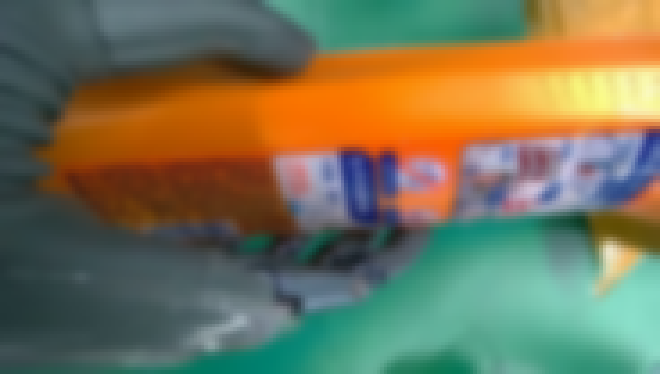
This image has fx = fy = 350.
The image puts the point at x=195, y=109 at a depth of 4 inches.
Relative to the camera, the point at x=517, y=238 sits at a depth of 12 inches.
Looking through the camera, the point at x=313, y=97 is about 4 inches away.
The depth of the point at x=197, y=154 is 4 inches.
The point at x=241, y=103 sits 4 inches from the camera.
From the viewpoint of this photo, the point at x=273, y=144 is 4 inches away.
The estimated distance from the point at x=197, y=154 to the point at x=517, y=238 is 11 inches.
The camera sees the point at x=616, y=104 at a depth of 4 inches.
